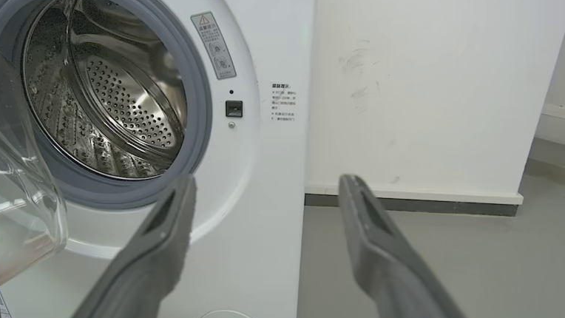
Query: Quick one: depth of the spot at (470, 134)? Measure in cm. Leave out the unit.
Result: 107.2
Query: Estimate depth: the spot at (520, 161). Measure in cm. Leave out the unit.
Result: 108.9
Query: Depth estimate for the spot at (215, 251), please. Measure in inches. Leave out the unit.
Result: 21.7
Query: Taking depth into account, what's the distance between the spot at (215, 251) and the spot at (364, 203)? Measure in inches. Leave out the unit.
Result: 19.0
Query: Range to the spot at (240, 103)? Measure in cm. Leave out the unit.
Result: 47.3
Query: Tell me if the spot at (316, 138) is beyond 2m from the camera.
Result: No
